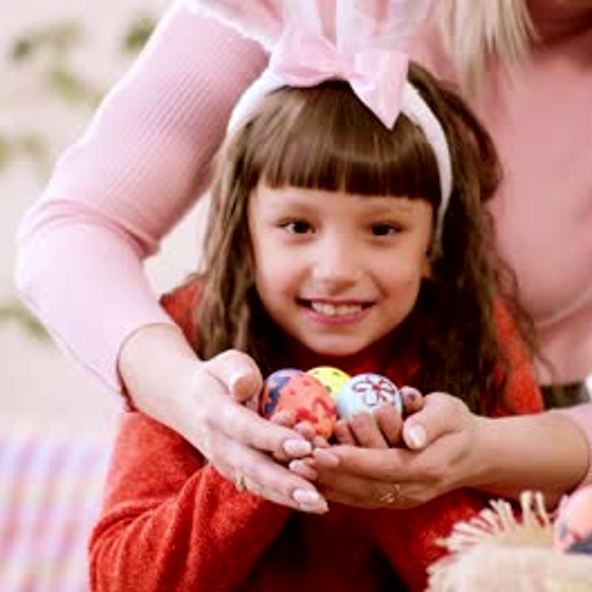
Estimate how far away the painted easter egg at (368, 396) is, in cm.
131.9
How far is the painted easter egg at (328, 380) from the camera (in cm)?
135.3
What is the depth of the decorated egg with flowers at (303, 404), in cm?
131.6
